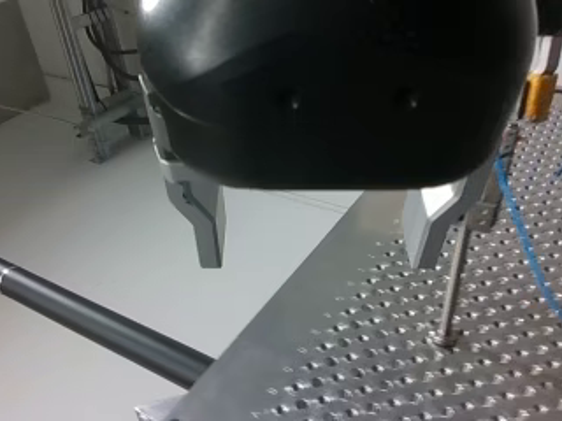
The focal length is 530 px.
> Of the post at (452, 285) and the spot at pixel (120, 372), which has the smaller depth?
the post at (452, 285)
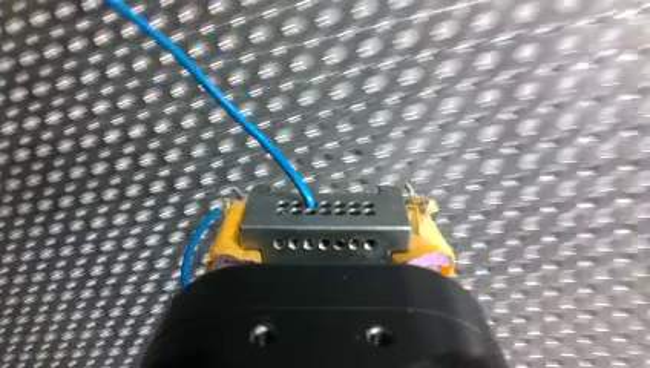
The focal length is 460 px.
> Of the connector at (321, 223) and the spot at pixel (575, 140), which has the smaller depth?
the connector at (321, 223)
